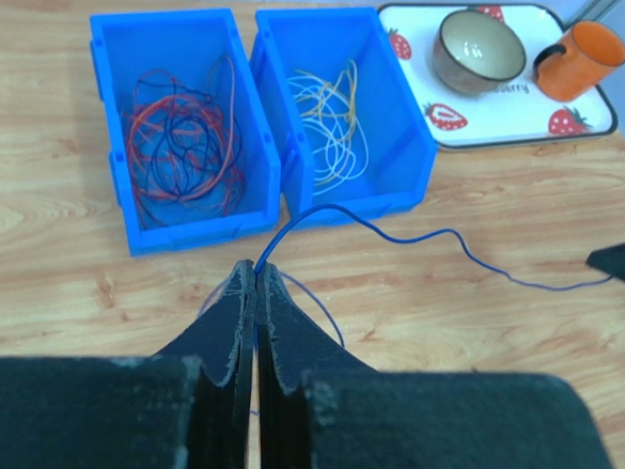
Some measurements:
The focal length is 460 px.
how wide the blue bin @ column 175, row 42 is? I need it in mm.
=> 149 millimetres
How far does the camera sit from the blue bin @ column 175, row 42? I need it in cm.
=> 51.8 centimetres
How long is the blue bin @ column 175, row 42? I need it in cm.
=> 25.1 centimetres
